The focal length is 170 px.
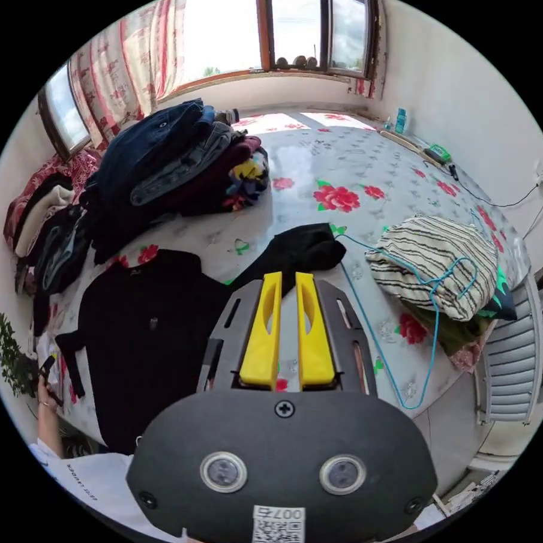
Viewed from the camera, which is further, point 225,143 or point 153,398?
point 225,143

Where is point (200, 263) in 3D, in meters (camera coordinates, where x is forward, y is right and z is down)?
(0.409, -0.183, -0.021)

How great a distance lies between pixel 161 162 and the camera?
13.05 inches

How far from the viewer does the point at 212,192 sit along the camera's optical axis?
0.45 meters

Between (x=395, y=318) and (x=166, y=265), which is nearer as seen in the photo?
(x=395, y=318)

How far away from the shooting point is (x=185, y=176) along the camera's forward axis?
39.3 cm

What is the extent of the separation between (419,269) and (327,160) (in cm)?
64.2

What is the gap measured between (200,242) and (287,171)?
43.5 cm

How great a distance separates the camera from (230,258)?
42.5 cm

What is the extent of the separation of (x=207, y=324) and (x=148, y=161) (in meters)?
0.43

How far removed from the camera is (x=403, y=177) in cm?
59.1

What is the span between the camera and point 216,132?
324 mm

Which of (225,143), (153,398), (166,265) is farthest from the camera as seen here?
(166,265)

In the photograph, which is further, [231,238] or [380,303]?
[231,238]

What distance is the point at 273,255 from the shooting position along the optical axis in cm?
38.9

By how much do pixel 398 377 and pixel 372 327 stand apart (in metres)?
0.13

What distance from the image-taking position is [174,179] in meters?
0.39

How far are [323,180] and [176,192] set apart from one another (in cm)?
51.0

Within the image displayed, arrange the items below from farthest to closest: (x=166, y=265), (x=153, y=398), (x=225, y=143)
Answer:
(x=166, y=265)
(x=225, y=143)
(x=153, y=398)

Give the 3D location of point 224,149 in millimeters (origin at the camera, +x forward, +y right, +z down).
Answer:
(365, -126, -319)

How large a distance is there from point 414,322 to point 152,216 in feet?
2.74

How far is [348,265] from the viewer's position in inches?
15.24

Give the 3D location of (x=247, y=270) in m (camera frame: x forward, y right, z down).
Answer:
(0.389, -0.056, -0.002)
